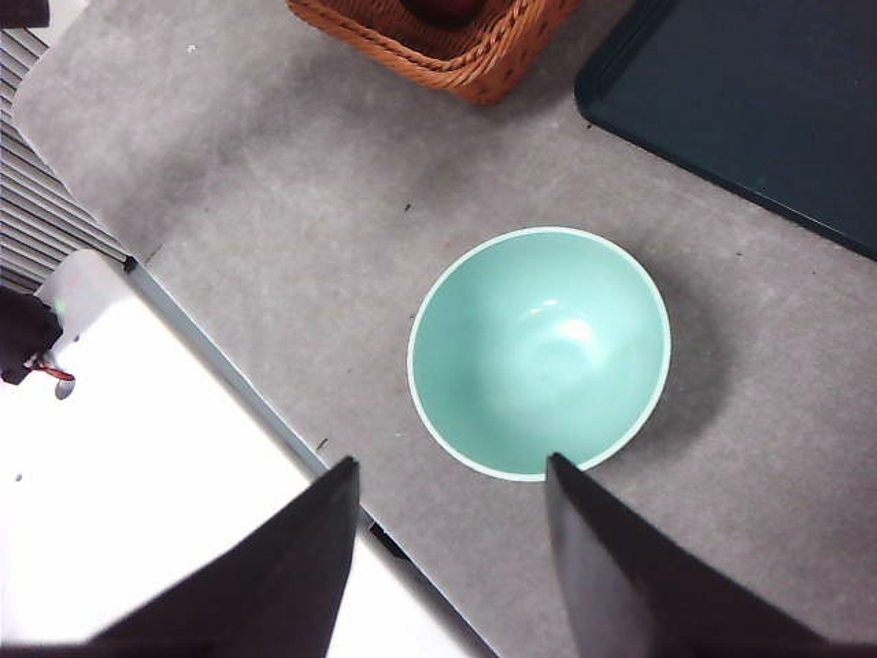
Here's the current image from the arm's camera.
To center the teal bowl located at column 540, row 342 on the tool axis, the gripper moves 4.8 cm to the right and 5.3 cm down.
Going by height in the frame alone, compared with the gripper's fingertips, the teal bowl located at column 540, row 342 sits higher.
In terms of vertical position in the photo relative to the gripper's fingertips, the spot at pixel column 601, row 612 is further down.
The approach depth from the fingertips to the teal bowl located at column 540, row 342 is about 19.7 cm.
